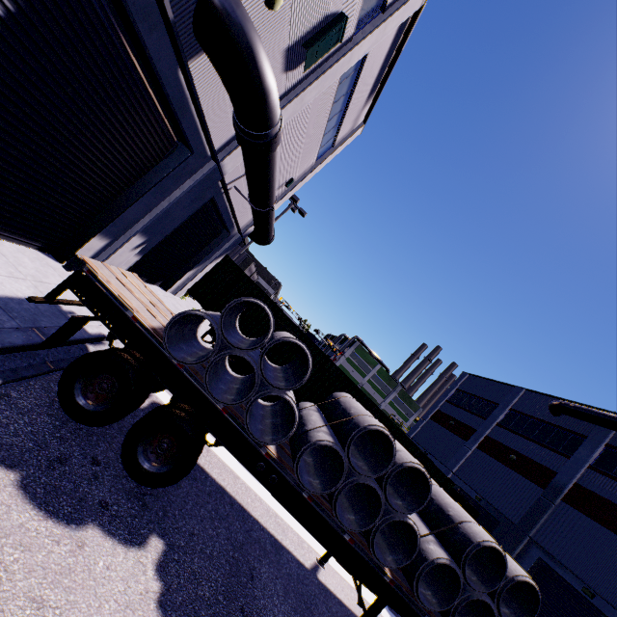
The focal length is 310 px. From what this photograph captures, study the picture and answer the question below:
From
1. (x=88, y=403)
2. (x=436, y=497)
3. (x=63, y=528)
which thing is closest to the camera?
(x=63, y=528)

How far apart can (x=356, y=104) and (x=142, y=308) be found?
15055 mm

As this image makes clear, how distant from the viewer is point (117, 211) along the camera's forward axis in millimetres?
7938

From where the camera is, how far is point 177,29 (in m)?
5.29

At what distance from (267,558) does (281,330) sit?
23.8 ft

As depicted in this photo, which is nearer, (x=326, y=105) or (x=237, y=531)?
(x=237, y=531)

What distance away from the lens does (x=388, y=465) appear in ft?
16.6

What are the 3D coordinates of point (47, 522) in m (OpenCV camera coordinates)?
(-2.65, 2.17, 3.14)

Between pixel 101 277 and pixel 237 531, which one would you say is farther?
pixel 237 531

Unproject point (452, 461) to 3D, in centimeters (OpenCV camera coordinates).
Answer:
(1290, 1368, 2761)

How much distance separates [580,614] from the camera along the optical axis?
49.8 feet

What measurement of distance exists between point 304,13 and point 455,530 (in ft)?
37.8

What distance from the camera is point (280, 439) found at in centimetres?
488

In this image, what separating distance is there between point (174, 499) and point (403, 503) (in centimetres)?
378

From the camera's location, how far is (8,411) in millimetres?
3752

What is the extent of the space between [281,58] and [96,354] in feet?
27.3

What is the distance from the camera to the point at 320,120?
13.3 metres

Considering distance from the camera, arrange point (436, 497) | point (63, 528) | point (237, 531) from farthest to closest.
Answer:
point (436, 497) → point (237, 531) → point (63, 528)

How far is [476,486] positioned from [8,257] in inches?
1194

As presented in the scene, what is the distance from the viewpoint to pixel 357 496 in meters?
5.76

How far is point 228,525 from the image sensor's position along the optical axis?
5.45m

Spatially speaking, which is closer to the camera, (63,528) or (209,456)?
(63,528)

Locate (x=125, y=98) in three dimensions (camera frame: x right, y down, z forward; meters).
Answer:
(-3.51, -4.03, 5.92)
